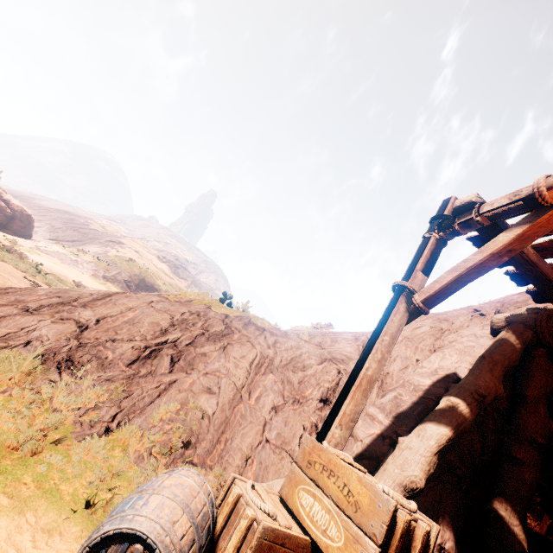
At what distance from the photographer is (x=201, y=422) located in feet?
12.3

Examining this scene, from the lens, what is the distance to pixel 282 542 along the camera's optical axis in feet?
6.97

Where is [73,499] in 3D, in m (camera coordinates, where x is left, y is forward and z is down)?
(1.67, 2.27, 1.83)

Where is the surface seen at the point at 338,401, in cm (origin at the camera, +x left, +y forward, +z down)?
(-75, 334, 151)

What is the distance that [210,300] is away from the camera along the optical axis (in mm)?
6473

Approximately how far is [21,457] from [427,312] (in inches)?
171

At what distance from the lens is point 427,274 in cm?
367

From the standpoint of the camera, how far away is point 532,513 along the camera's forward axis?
4180 millimetres

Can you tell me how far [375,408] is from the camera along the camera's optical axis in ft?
13.5

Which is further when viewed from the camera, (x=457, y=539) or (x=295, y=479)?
(x=457, y=539)

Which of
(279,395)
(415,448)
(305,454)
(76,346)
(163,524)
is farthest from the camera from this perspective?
(279,395)

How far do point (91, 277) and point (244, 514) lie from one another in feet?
109

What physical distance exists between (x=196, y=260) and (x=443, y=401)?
78.1m

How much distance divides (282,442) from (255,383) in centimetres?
100

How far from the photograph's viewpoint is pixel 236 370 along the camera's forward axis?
15.7 feet

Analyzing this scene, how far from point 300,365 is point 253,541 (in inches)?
145

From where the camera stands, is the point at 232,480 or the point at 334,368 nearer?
the point at 232,480

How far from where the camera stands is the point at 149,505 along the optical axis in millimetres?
1765

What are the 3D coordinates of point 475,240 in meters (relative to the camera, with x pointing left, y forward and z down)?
(-2.88, 4.00, -0.52)

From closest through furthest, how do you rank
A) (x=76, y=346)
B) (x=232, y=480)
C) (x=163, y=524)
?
(x=163, y=524)
(x=232, y=480)
(x=76, y=346)

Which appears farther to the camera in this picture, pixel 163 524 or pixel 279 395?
pixel 279 395

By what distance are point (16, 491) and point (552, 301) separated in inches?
251

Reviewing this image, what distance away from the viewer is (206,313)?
5.81m
